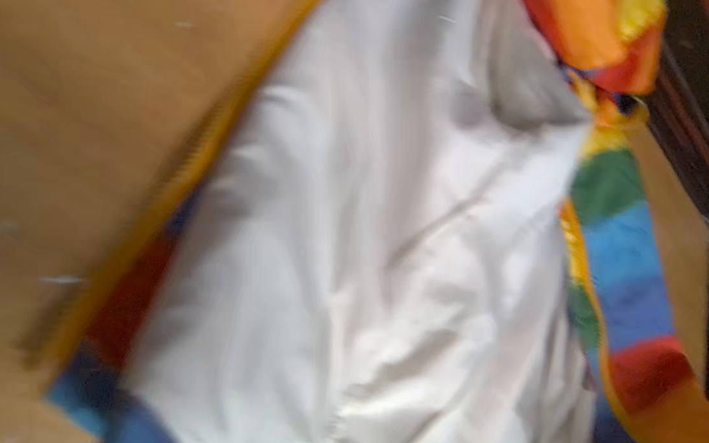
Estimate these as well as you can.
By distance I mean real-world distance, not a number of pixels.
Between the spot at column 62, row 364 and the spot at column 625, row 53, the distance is 43.2 cm.
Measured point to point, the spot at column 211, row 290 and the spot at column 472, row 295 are 14.8 cm apart.
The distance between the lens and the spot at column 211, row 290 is 16.1 cm.
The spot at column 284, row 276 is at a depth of 18.8 cm.
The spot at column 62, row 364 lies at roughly 14.5 cm from the camera.
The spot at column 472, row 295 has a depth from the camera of 24.8 cm.
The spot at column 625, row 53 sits 38.9 cm from the camera.
